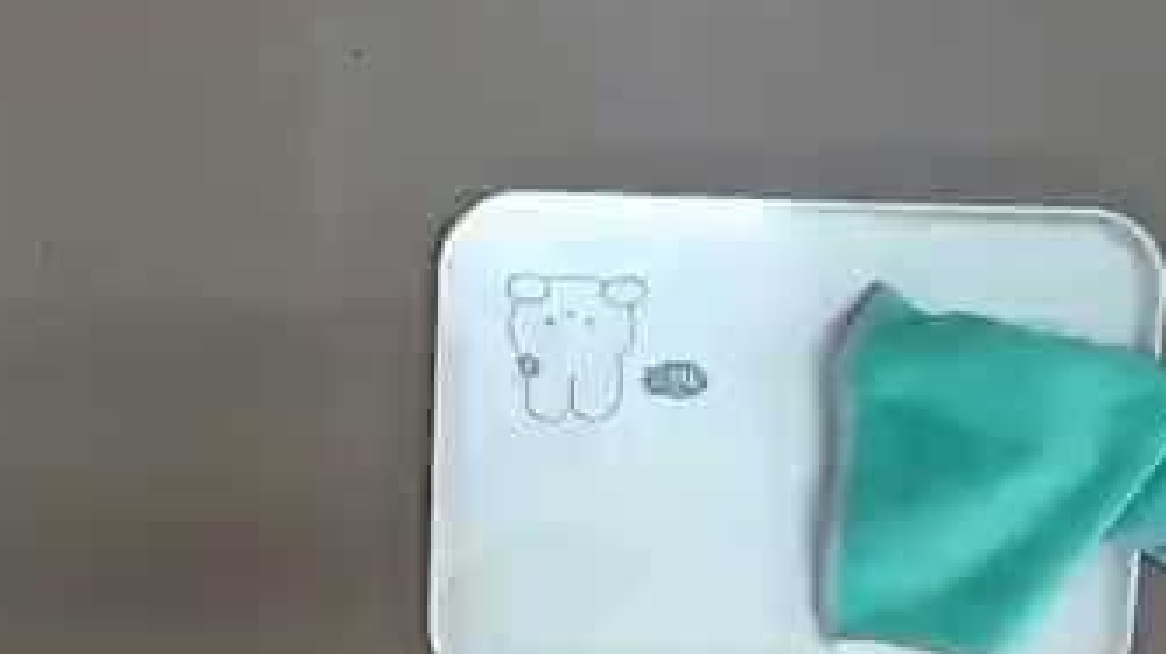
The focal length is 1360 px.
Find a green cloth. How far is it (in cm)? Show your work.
Position in the image: (999, 449)
Edges: (1024, 627), (1071, 337)
Span in pixels = sqrt((1071 - 1024)^2 + (627 - 337)^2) = 294 px
Physical span ≈ 12.5 cm
Depth = focal length * physical span / span in pixels = 1360 * 12.5 / 294 = 57.8 cm
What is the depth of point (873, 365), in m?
0.552
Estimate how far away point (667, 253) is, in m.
0.574
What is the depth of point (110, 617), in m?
0.596
